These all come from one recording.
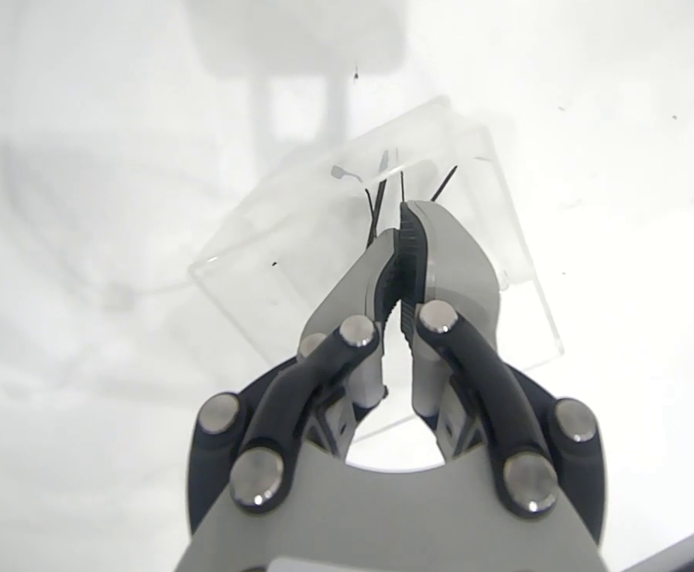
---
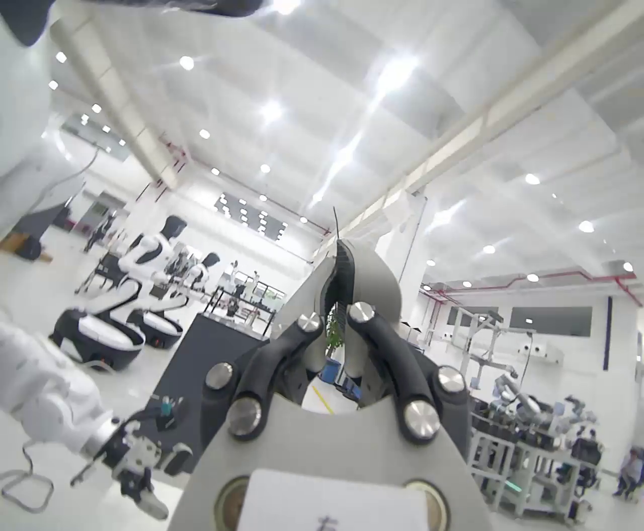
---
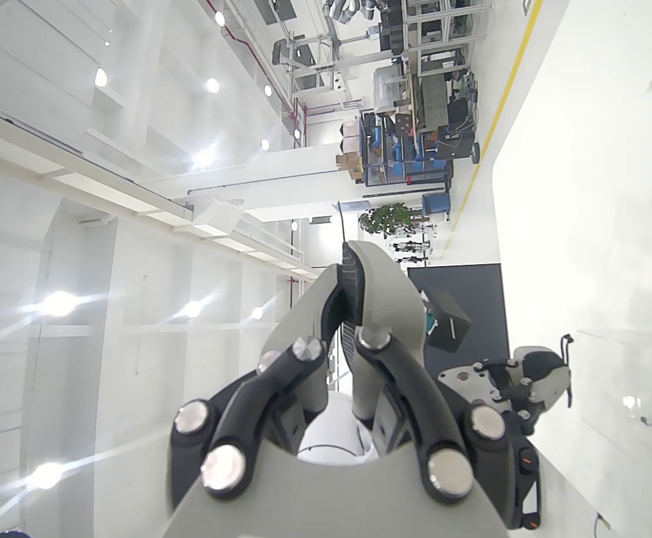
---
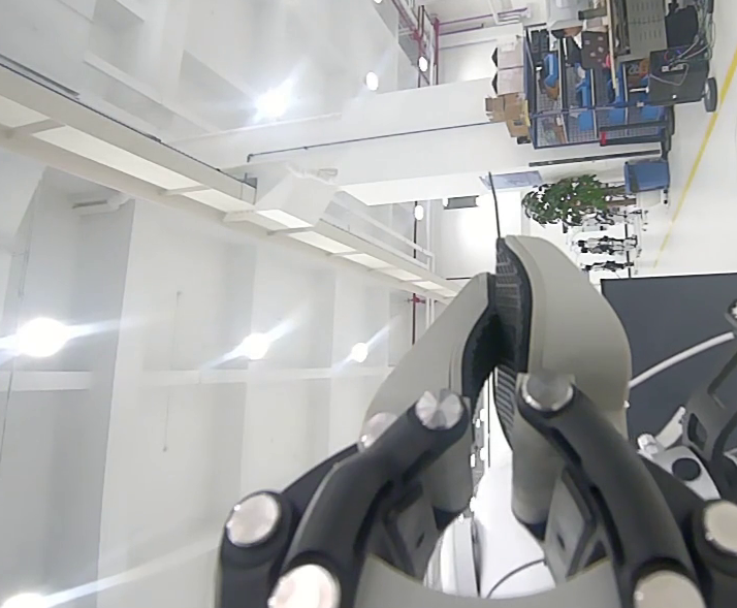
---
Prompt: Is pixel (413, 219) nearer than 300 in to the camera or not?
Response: yep

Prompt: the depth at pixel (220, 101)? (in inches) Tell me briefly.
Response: The camera is 163 in from pixel (220, 101).

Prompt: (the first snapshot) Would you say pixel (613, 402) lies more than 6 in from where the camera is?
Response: yep

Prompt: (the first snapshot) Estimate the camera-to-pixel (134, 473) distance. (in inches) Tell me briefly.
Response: That's 9 in.

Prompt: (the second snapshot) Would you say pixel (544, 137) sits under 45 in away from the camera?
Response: nope

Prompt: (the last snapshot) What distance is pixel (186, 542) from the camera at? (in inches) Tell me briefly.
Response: Its depth is about 152 in.

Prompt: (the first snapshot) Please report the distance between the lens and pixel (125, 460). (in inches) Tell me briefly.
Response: About 9 in.

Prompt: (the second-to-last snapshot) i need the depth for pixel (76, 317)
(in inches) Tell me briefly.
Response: That's 116 in.

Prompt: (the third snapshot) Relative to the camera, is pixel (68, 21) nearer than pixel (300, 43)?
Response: yep

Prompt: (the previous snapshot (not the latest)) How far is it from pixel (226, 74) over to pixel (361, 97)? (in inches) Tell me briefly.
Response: Best guess: 96 in.

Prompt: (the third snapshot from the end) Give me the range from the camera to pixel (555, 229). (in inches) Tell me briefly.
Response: Approximately 130 in.

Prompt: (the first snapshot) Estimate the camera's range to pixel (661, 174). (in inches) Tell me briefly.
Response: 5 in or so.

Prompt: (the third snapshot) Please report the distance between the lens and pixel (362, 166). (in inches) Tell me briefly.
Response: Maybe 165 in.

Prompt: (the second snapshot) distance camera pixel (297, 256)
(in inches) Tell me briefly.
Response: Close to 268 in.

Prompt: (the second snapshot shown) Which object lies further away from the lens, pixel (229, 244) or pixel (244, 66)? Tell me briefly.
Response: I think pixel (229, 244).

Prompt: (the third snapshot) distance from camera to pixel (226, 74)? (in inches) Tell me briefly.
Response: The depth is 173 in.

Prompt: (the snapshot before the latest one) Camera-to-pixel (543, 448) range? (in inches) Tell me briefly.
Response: Around 20 in.

